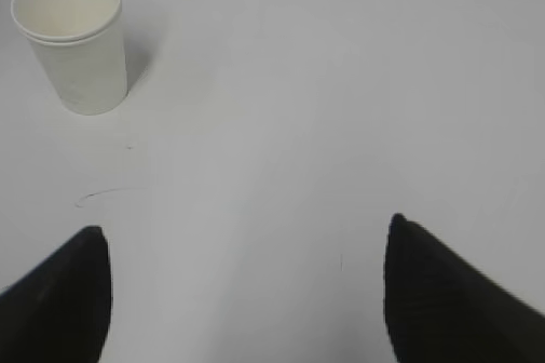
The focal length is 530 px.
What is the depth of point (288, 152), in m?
0.400
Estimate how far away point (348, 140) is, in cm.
40.9
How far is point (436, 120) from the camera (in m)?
0.425
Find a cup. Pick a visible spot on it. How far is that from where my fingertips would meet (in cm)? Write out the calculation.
Where the fingertips would meet: pixel (248, 259), depth ≈ 12.1 cm
Cup: pixel (68, 8), depth ≈ 38.8 cm
Ahead = object depth − fingertip depth = 38.8 − 12.1 = 26.7 cm
Right of the fingertips ≈ -13.4 cm
Down from the fingertips ≈ -12.7 cm
Total distance = √(ahead² + right² + down²) = √(26.7² + (-13.4)² + (-12.7)²) = 32.5 cm
